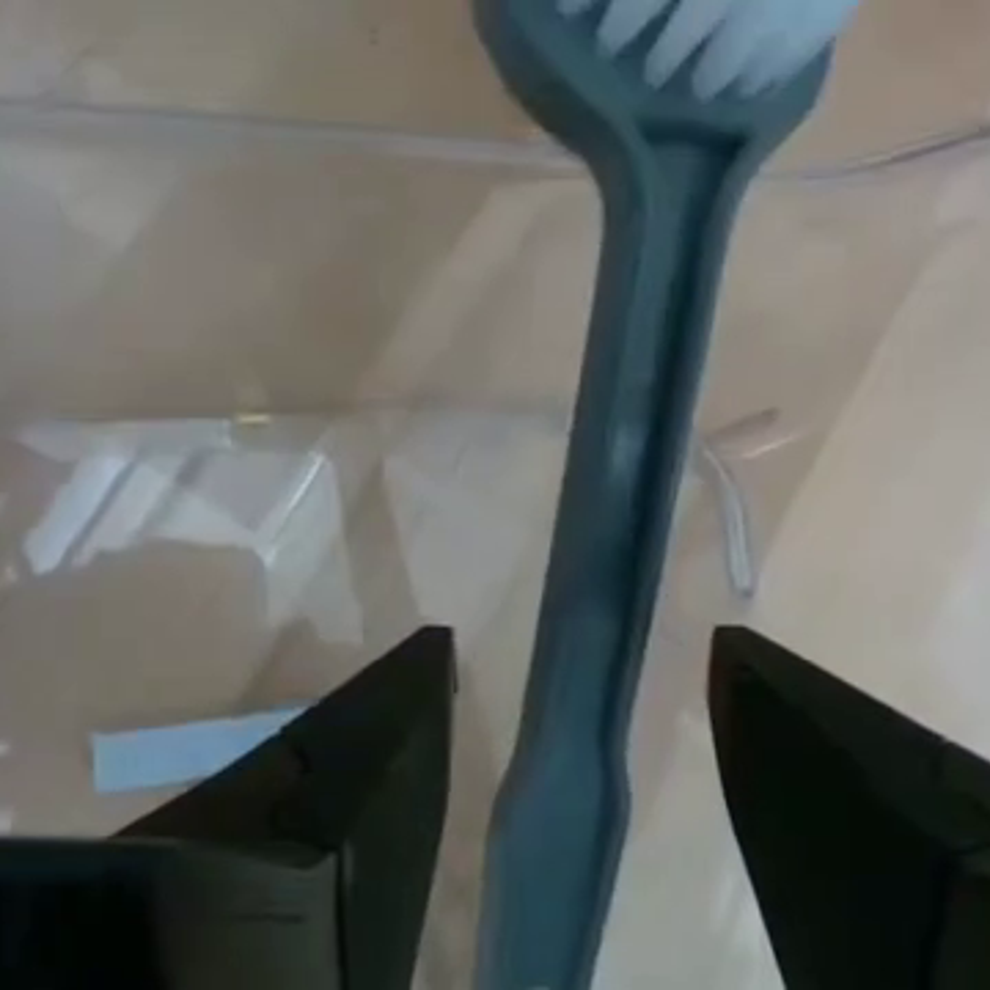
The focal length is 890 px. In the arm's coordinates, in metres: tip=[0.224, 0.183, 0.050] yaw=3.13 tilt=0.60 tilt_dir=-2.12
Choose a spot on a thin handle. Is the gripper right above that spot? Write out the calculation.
Thin handle: pixel (675, 188)
Spot straight below the gripper: (585, 661)
Error right in the image ≈ 0.000 m
Error up in the image ≈ 0.050 m
Image right, in the arm's axes = (cos(yaw), sin(yaw)) = (cos(3.13), sin(3.13)) = (-1.000, 0.012)
Image up, in the arm's axes = (-sin(yaw), cos(yaw)) = (-0.012, -1.000)
Move = error right × image right + error up × image up = 0.000 × (-1.000, 0.012) + 0.050 × (-0.012, -1.000) = (-0.001, -0.050) m
Target = tip + move = (0.224, 0.183) + (-0.001, -0.050) = (0.223, 0.133) m
Distance to move = √((-0.001)² + (-0.050)²) = 0.050 m
Lined up (within 0.02 m)? 0.050 ≥ 0.02, so no
